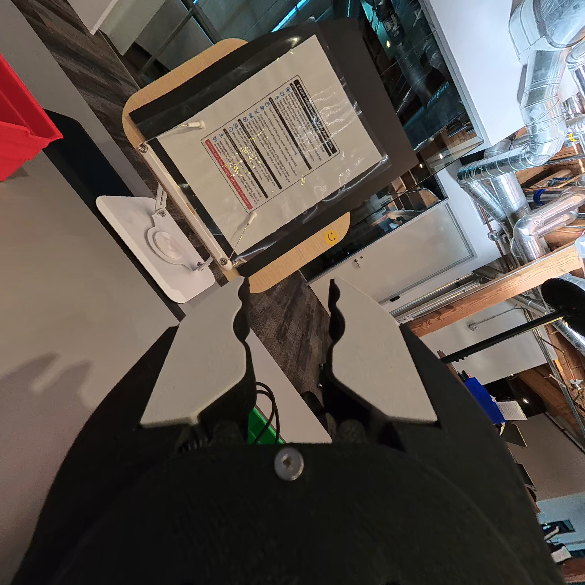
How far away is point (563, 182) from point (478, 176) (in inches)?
35.05

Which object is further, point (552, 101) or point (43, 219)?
point (552, 101)

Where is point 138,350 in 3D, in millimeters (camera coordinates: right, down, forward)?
(-216, 81, 344)

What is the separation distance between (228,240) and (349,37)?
421 mm

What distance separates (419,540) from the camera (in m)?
0.041

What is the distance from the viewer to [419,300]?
4554mm

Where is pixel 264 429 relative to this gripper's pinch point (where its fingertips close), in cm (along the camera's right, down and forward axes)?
(-3.7, 19.1, 18.6)

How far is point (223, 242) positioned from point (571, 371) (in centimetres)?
575.9

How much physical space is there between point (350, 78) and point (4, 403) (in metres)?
0.622

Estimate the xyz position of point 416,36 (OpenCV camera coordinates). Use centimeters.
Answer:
(139.8, -287.5, 275.6)

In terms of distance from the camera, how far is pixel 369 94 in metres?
0.443

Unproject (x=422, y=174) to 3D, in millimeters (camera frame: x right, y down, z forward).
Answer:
(1754, -1602, 3321)

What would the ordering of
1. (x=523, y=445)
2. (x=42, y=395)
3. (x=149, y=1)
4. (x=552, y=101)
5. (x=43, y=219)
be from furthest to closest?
(x=149, y=1), (x=523, y=445), (x=552, y=101), (x=43, y=219), (x=42, y=395)

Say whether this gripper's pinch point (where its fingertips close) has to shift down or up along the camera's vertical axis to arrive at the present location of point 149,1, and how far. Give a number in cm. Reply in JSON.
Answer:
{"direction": "up", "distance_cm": 275.4}

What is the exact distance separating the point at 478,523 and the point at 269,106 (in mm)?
467

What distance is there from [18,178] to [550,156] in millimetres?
3114

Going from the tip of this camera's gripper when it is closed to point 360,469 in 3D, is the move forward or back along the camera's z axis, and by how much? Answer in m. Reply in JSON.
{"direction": "back", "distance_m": 0.096}

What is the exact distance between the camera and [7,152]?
260 millimetres

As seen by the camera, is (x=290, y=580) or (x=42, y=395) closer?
(x=290, y=580)

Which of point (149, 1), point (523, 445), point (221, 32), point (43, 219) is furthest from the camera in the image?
point (221, 32)

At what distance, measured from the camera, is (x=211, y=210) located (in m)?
0.382

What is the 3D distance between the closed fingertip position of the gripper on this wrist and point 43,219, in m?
0.381

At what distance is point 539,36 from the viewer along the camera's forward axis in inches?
67.38

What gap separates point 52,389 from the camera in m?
0.248

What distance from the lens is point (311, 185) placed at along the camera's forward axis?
398 millimetres

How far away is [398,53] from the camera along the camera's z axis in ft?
10.814

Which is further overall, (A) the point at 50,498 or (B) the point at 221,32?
(B) the point at 221,32
